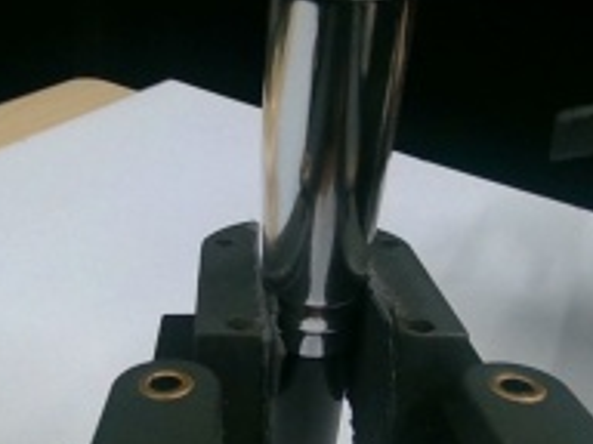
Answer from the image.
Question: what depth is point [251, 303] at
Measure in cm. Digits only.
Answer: 8.1

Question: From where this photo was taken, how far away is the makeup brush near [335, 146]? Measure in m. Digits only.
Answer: 0.075

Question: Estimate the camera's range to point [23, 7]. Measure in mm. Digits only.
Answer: 1364

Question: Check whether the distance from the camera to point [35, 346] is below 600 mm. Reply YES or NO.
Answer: YES

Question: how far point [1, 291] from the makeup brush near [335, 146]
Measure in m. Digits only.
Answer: 0.301

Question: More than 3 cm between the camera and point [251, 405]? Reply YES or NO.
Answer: YES

